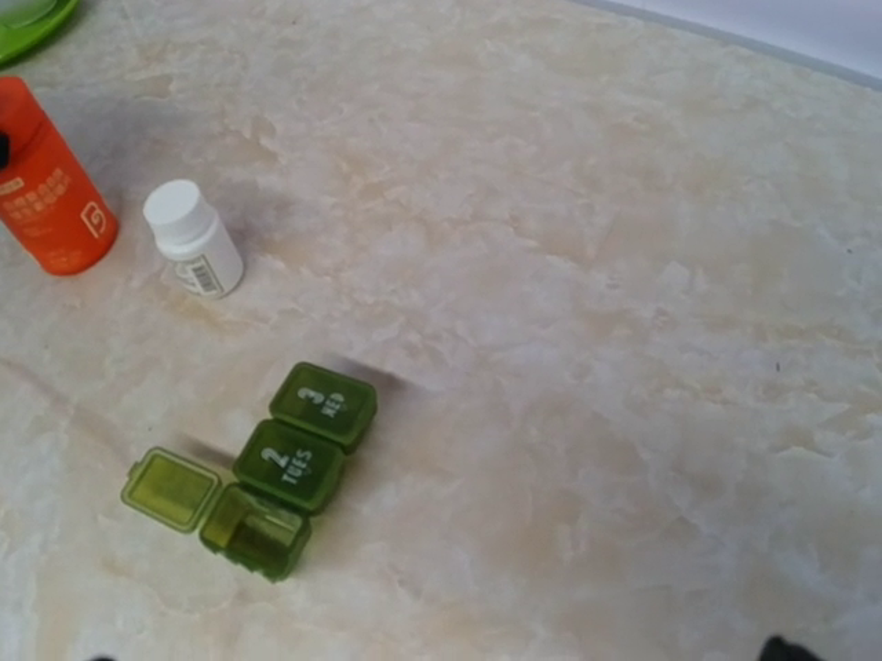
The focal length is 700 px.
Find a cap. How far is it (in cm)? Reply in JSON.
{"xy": [179, 214], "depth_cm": 30.8}
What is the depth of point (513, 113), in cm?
40.6
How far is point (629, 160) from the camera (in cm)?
37.7
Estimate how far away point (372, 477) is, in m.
0.29
